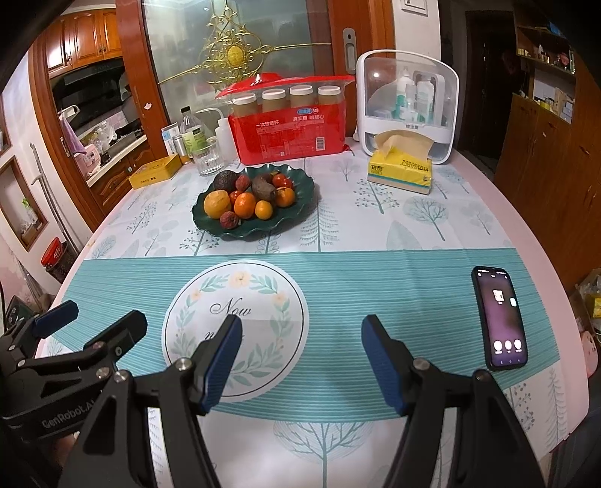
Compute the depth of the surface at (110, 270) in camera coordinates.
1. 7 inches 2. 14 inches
2.
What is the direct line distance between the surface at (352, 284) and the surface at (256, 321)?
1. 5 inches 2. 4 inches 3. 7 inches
1.
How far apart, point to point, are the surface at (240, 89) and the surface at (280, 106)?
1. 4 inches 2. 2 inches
1.
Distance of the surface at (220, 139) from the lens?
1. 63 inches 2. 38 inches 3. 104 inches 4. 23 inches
4.
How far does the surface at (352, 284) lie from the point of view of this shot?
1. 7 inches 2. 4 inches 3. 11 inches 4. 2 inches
3.
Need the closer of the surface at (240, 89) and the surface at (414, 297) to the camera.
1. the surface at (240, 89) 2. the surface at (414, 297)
2.
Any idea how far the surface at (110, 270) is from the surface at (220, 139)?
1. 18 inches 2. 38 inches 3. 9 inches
1.
